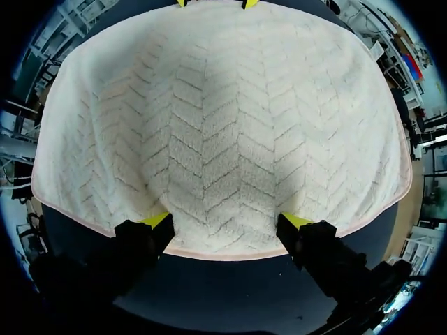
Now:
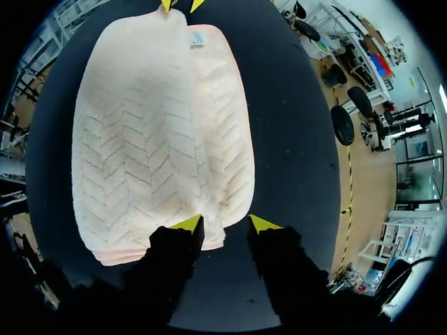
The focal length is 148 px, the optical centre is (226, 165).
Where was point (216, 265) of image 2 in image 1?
[285, 283]
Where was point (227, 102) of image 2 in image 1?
[316, 76]
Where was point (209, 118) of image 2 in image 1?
[300, 90]
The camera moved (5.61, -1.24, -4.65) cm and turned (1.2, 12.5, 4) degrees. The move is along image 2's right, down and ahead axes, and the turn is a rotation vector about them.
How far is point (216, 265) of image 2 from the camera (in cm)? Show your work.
In image 1: (285, 283)
Lens distortion: too large to triangulate
Depth ≈ 15.7 cm
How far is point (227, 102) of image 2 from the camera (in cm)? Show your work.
In image 1: (316, 76)
Lens distortion: too large to triangulate
Depth ≈ 17.0 cm
